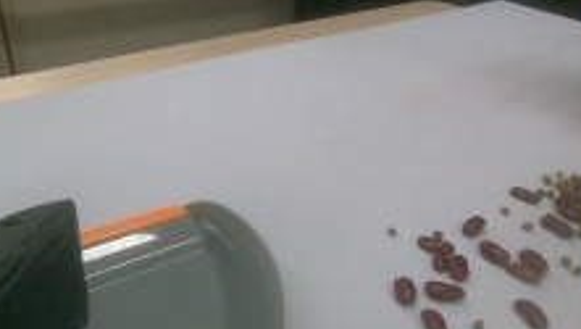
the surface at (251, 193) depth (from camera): 30.6 centimetres
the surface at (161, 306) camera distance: 22.9 centimetres
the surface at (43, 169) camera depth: 31.7 centimetres
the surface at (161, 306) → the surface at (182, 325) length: 1.3 centimetres
